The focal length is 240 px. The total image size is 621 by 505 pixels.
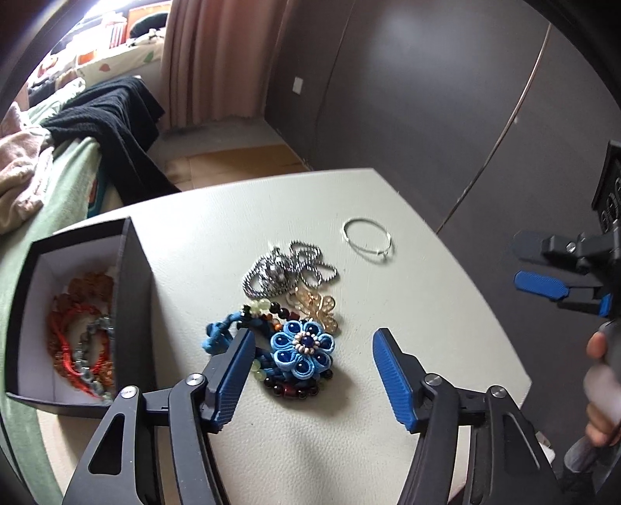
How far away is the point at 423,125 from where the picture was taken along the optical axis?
525 millimetres

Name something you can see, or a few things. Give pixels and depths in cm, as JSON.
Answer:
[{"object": "box", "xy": [132, 280], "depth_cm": 11.2}, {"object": "table", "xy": [427, 311], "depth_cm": 19.4}]

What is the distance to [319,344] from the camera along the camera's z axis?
0.138m

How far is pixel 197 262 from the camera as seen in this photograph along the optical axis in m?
0.174

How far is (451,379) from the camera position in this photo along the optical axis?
0.517 feet

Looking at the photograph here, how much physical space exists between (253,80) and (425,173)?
47.09 inches

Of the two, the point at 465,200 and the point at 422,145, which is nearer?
the point at 465,200

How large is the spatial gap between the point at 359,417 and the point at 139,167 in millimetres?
737

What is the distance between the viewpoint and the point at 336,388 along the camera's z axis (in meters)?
0.143

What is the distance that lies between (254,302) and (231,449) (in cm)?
10.1

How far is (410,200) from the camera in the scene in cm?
66.0

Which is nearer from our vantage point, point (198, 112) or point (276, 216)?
point (276, 216)

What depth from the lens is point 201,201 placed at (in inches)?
8.38

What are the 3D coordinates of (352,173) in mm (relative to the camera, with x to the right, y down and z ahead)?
(54, -129, 299)

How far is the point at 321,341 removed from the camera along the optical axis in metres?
0.140

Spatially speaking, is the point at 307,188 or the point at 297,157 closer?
the point at 307,188

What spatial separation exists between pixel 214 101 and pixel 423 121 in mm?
1213

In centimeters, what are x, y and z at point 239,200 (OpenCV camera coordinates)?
(-7.3, -7.0, 22.5)
